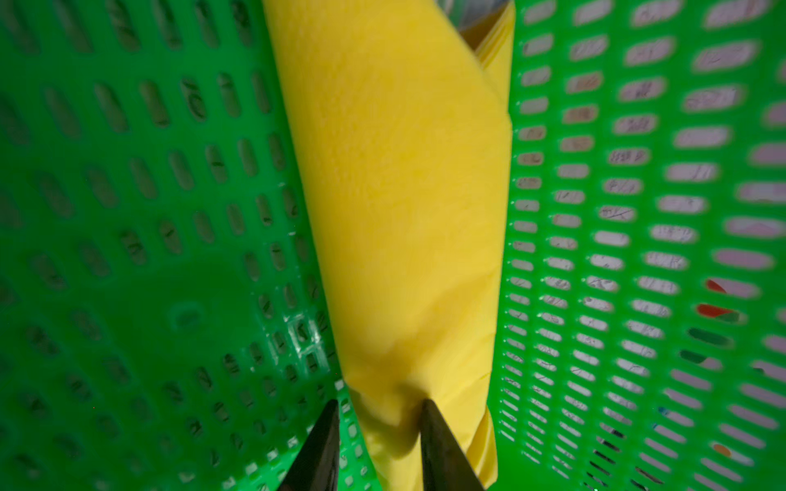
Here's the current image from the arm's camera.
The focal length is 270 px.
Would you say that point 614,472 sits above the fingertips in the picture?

No.

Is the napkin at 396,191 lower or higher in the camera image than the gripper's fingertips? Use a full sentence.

In the camera image, the napkin at 396,191 appears higher than the gripper's fingertips.

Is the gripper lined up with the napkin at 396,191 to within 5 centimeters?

no

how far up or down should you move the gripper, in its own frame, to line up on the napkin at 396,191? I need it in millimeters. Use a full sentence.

The gripper's vertical error to the napkin at 396,191, expressed in its own frame, is 71 millimeters up.

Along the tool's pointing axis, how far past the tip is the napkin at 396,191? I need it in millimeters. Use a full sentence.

Along the gripper's pointing direction, the napkin at 396,191 lies ahead of the fingertips by 6 millimeters.

